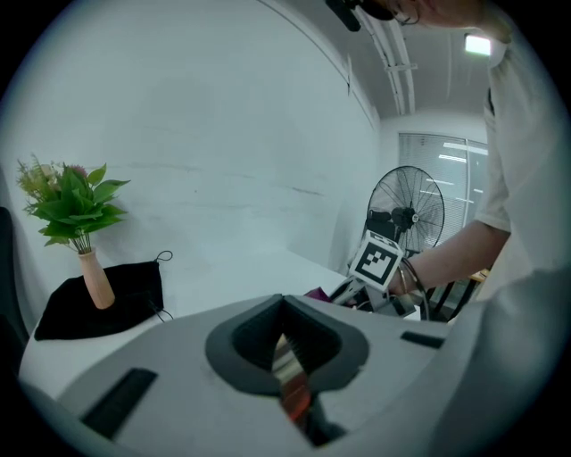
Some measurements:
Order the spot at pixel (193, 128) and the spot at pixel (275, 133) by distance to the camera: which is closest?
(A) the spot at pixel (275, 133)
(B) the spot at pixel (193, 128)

B

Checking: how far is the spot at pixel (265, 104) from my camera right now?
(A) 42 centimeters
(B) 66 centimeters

A

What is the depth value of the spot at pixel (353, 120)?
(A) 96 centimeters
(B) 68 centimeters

A

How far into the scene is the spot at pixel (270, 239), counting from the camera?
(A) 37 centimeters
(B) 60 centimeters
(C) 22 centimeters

B

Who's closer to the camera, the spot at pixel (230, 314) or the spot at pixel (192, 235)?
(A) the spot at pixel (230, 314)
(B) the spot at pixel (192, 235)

A

